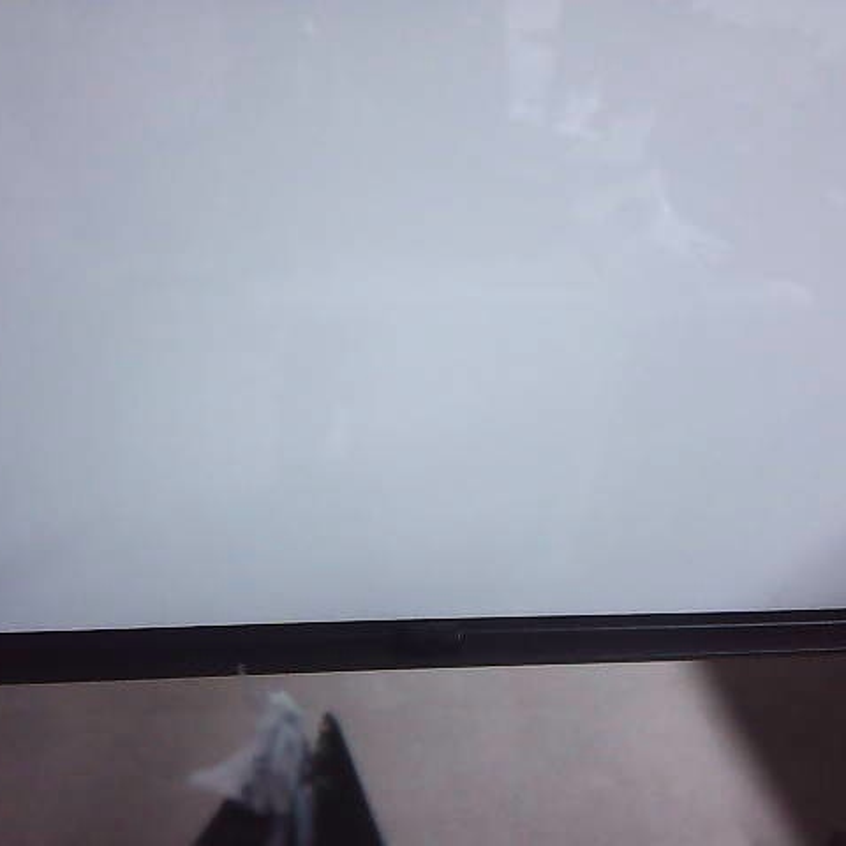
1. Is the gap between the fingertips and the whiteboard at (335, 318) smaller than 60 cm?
yes
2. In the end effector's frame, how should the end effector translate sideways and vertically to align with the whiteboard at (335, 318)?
left: 1.7 cm, down: 6.5 cm
